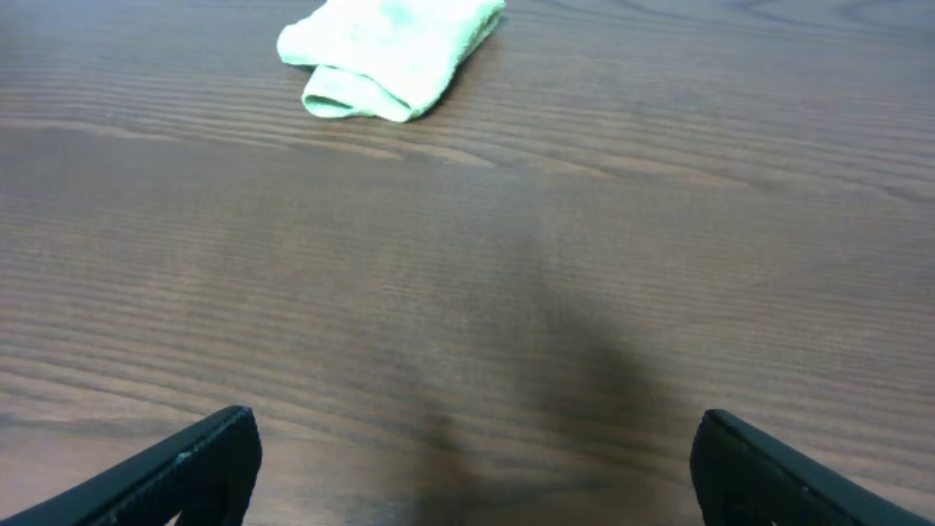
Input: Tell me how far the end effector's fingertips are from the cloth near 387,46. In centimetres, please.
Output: 31.4 cm
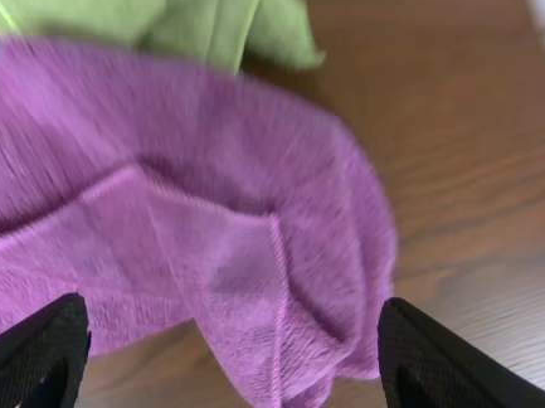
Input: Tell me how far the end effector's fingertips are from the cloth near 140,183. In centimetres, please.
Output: 13.0 cm
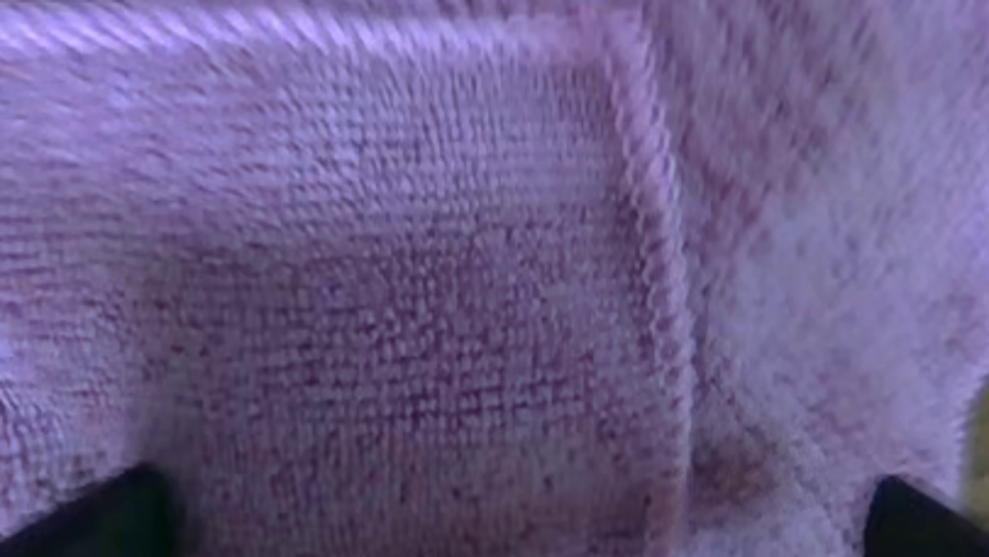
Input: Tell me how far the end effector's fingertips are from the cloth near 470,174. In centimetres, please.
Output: 4.7 cm
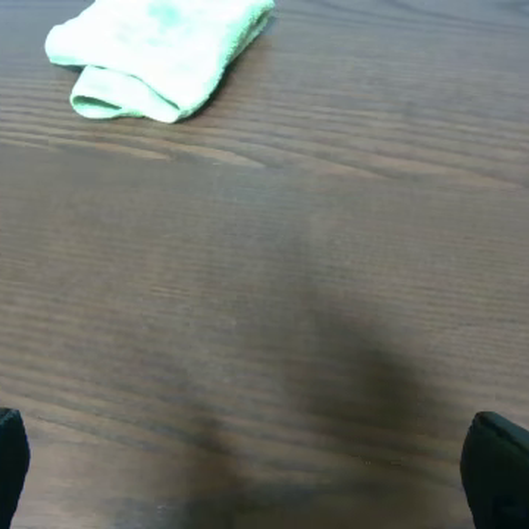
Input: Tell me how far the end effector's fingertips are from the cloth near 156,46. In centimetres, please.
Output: 31.4 cm
